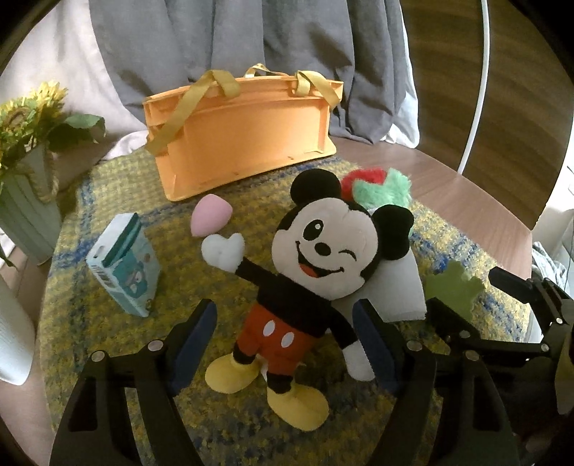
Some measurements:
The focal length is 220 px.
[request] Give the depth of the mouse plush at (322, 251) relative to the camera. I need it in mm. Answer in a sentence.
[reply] The mouse plush at (322, 251) has a depth from the camera of 110 mm.
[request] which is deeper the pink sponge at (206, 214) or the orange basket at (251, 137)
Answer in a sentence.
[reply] Of the pair the pink sponge at (206, 214) and the orange basket at (251, 137), the one farther out is the orange basket.
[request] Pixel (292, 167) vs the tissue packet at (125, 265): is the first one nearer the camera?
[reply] no
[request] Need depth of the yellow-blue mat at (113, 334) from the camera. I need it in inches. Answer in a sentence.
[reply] The z-distance from the camera to the yellow-blue mat at (113, 334) is 5.3 in.
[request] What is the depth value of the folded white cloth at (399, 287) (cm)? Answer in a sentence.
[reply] Relative to the camera, the folded white cloth at (399, 287) sits at a depth of 11.7 cm.
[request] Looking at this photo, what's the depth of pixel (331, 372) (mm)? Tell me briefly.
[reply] Pixel (331, 372) lies at roughly 127 mm from the camera.
